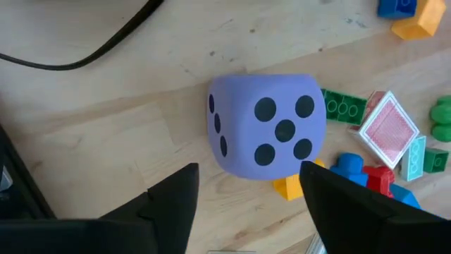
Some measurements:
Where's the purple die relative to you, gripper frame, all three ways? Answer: The displacement from the fingertips to the purple die in the end-effector frame is 2 centimeters right, 2 centimeters up and 5 centimeters forward.
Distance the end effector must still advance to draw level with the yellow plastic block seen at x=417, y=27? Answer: Depth-wise, along the approach, the yellow plastic block seen at x=417, y=27 lies in front of the fingers by 18 centimeters.
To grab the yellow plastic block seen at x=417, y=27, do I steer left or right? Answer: Relative to the gripper, the yellow plastic block seen at x=417, y=27 is on the right.
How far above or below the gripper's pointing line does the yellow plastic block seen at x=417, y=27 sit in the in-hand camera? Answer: The TCP, moving up or down in the tool frame to center on the yellow plastic block seen at x=417, y=27, needs to go 8 centimeters up.
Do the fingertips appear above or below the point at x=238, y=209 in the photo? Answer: The fingertips appear above the point at x=238, y=209 in the photo.
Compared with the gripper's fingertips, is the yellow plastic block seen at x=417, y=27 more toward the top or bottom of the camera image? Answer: The yellow plastic block seen at x=417, y=27 is nearer the top of the camera image than the gripper's fingertips.
